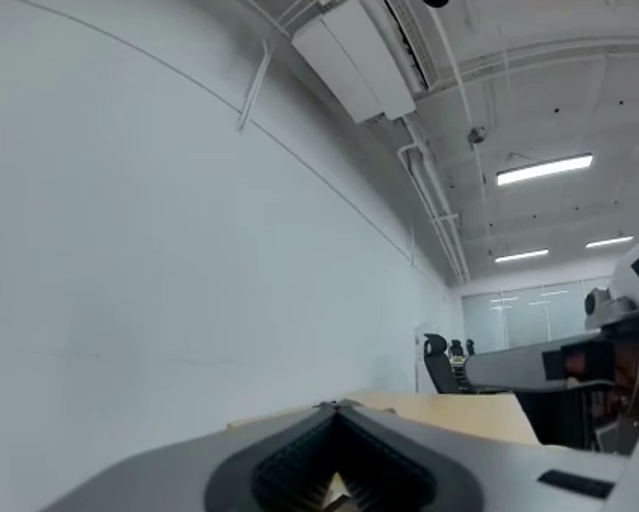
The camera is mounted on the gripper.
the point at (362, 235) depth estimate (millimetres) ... 1778
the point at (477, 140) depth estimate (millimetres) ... 1683
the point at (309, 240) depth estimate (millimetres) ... 1248
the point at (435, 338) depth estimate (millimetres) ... 1459
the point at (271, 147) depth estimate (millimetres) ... 1177
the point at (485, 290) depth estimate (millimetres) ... 4479
